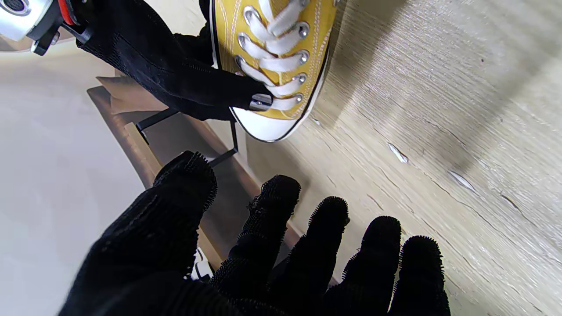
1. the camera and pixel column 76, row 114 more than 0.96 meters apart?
no
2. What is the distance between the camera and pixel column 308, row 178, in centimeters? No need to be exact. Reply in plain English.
Pixel column 308, row 178 sits 33 centimeters from the camera.
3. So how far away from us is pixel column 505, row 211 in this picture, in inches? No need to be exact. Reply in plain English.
The camera sees pixel column 505, row 211 at a depth of 5 inches.
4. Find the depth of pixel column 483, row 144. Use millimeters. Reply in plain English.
The z-distance from the camera to pixel column 483, row 144 is 129 millimeters.
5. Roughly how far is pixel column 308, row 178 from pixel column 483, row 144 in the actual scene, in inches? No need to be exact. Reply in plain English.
Measured in 3D, the distance from pixel column 308, row 178 to pixel column 483, row 144 is 8 inches.
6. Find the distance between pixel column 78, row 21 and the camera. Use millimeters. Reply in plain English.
The distance between the lens and pixel column 78, row 21 is 152 millimeters.
